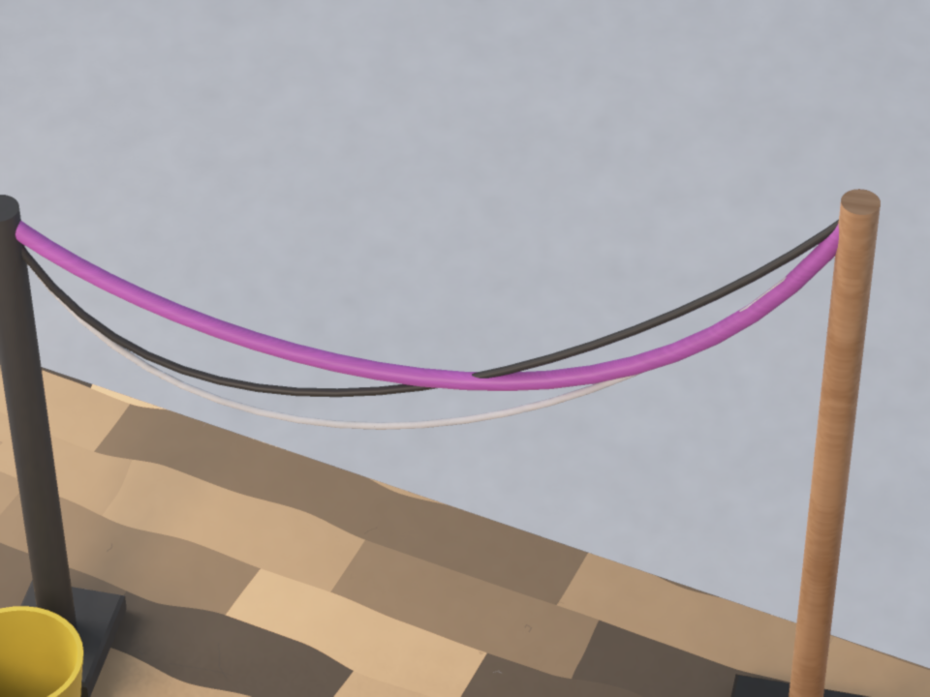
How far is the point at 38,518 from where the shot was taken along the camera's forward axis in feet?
5.474

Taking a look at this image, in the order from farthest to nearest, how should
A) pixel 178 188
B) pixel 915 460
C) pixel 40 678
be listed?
pixel 178 188 > pixel 915 460 > pixel 40 678

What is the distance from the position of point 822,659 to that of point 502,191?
64.60 inches

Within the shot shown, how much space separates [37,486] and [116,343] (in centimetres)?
12.1

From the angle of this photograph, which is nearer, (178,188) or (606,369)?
(606,369)

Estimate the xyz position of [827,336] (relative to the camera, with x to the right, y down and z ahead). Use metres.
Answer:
(0.172, -0.006, 1.458)

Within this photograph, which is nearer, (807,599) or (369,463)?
(807,599)

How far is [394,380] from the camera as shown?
1.543 m

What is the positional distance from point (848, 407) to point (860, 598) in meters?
1.340

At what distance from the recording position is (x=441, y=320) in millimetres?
3067

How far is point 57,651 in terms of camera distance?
1.674m

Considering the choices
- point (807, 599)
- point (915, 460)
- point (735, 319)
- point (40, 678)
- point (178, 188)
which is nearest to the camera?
point (735, 319)

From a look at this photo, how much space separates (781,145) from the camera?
3.263m

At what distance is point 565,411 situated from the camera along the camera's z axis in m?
2.972

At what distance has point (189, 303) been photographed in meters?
3.087

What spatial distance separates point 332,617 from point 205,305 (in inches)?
52.71

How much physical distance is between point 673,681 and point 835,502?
9.74 inches

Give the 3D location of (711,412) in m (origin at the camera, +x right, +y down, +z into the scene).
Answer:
(0.238, 0.062, 2.970)

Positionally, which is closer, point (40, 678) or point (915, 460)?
point (40, 678)

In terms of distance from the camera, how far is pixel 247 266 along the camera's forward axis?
10.259 ft

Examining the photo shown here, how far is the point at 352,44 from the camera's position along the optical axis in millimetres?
3394

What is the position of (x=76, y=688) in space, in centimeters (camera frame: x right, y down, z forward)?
(-20.7, 18.1, 164.0)

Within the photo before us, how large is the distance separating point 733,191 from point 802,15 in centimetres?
31.7
